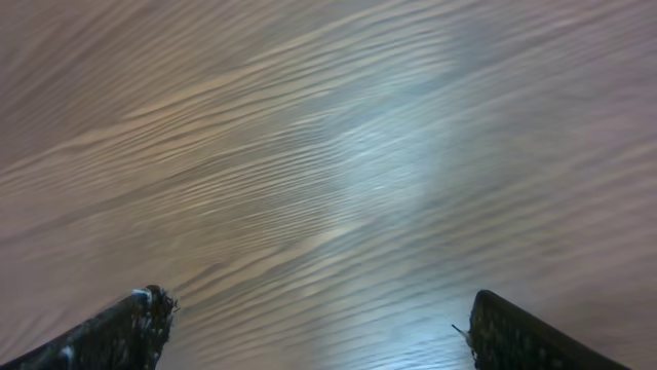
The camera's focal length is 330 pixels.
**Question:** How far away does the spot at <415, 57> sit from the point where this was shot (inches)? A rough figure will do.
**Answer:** 10 inches

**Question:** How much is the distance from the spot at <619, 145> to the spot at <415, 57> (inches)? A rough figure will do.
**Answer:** 6 inches

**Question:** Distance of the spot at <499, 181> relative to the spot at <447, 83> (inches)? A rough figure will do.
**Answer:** 3 inches

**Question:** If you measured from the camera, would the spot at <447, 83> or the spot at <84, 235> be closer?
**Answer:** The spot at <447, 83>

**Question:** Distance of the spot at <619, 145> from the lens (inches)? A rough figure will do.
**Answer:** 9 inches

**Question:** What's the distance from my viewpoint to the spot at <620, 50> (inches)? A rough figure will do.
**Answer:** 9 inches

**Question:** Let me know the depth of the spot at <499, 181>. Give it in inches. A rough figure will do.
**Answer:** 10 inches

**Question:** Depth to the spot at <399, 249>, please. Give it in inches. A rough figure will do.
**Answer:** 10 inches

